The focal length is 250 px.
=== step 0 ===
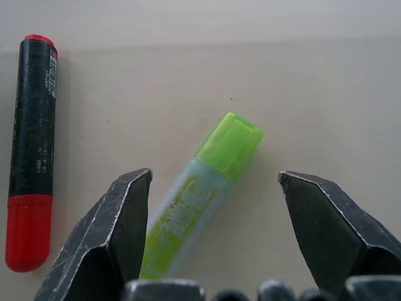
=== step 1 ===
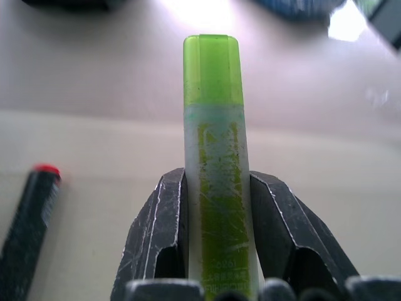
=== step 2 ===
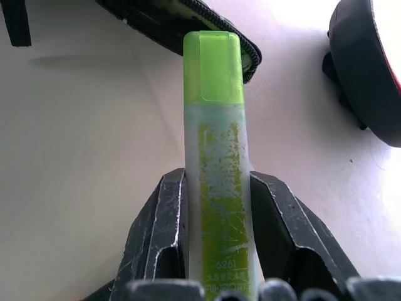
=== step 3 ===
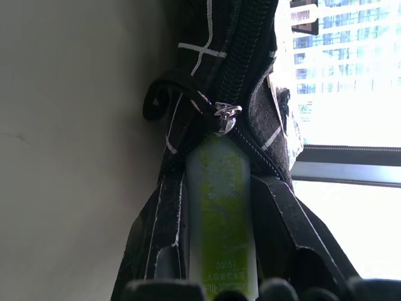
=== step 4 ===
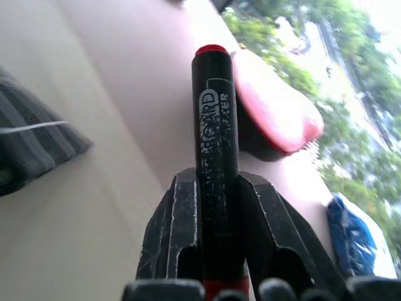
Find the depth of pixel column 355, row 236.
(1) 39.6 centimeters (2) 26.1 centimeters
1
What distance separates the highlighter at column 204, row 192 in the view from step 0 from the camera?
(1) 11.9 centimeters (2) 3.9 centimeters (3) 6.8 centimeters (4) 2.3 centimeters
1
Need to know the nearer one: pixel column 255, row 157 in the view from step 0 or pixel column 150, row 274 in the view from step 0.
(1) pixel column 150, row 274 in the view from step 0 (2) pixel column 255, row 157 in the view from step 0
1
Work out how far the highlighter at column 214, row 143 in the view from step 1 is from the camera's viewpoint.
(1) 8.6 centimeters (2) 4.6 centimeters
1
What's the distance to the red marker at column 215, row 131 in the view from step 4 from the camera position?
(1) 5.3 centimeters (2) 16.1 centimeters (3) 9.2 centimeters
3
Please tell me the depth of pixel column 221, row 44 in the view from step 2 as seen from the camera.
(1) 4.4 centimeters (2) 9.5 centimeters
2
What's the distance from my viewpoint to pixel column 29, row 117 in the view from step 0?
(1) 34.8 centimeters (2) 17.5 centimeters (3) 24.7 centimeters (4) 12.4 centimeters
4
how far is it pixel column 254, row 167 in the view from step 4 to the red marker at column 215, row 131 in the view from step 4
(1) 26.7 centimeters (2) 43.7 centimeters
1
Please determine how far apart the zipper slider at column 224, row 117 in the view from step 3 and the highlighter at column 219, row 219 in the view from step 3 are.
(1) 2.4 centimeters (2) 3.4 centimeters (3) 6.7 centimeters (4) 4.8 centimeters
2
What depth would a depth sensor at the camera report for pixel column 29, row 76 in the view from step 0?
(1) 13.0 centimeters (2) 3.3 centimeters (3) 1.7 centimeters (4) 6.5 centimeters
1
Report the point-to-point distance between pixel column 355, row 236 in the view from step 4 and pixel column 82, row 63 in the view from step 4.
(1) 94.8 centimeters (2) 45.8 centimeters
2
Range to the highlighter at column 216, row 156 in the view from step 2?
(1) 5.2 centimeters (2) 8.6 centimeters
2
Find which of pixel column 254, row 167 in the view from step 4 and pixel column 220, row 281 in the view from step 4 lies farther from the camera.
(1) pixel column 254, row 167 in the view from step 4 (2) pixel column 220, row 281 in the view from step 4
1
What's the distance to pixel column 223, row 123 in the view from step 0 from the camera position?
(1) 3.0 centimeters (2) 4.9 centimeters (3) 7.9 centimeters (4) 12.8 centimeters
4
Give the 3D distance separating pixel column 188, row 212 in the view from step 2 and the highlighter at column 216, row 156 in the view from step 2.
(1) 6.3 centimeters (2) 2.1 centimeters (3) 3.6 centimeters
2
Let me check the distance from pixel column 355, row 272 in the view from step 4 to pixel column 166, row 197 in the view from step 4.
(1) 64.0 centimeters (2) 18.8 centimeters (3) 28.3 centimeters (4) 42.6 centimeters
4
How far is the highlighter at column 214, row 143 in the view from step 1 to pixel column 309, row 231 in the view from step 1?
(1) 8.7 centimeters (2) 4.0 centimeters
2
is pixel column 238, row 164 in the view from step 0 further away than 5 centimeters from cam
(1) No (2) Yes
2
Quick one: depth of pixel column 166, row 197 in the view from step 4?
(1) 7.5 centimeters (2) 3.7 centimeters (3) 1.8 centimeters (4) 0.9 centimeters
1
